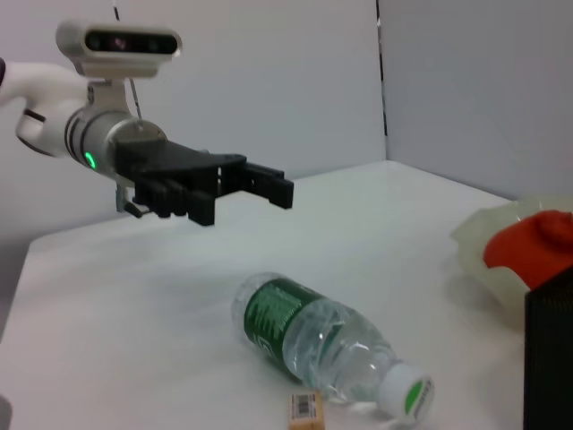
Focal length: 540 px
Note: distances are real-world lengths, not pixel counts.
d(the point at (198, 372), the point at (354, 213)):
37 cm
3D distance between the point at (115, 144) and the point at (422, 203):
45 cm
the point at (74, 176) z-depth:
84 cm
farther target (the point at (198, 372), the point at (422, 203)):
The point at (422, 203)
